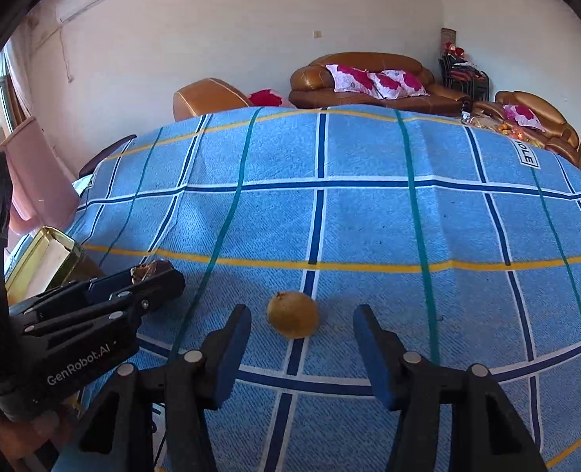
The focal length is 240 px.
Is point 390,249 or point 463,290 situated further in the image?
point 390,249

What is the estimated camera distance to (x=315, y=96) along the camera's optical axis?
192.0 centimetres

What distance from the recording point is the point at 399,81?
6.483 ft

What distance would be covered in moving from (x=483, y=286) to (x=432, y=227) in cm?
6.0

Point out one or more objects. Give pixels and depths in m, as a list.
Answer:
- untouched tan fruit (292, 314): 0.118 m

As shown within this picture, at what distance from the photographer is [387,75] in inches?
80.71

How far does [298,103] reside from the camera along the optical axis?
2049mm

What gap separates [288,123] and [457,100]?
3087 millimetres

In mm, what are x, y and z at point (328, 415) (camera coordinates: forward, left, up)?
(94, -18, -89)

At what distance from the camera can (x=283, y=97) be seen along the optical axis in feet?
7.518

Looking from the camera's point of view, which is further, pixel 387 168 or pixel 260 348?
pixel 387 168

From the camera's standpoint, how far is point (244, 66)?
1933 millimetres

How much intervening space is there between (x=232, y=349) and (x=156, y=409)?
0.087m

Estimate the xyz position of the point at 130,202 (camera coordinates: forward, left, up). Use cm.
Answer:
(26.0, 20.7, 4.5)

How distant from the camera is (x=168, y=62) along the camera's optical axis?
1.578m

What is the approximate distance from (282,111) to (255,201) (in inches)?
4.15

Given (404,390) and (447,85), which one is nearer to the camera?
(404,390)

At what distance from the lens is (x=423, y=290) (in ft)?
0.438
